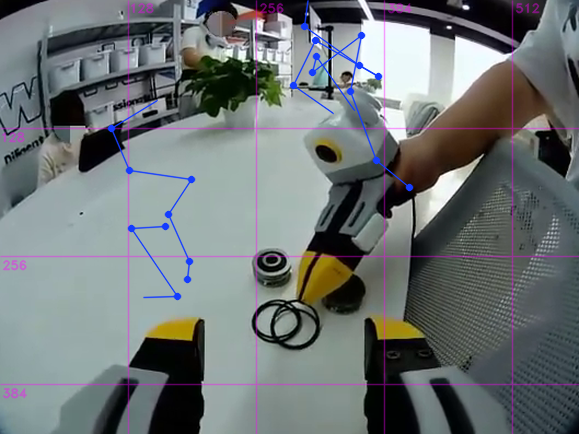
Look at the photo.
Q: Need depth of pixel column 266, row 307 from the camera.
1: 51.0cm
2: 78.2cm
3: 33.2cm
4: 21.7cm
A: 4
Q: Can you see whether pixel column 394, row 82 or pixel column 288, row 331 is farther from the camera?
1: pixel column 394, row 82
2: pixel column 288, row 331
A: 1
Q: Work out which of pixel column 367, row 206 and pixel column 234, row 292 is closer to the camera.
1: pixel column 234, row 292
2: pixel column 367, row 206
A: 2
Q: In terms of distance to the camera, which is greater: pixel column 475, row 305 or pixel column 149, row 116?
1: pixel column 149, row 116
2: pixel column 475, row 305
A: 1
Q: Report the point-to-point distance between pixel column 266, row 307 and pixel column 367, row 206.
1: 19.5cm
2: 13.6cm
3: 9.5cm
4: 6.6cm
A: 2
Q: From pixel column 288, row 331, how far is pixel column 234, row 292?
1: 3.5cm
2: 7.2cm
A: 2
